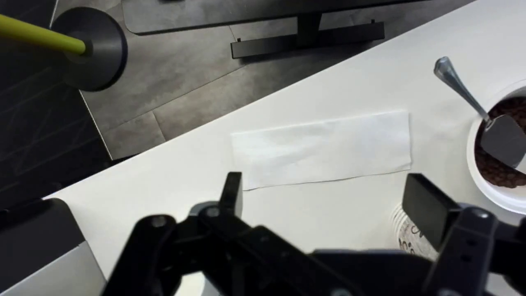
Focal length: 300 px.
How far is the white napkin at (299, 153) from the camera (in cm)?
40.6
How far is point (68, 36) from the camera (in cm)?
133.1
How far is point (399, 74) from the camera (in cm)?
39.0
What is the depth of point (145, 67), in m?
1.372
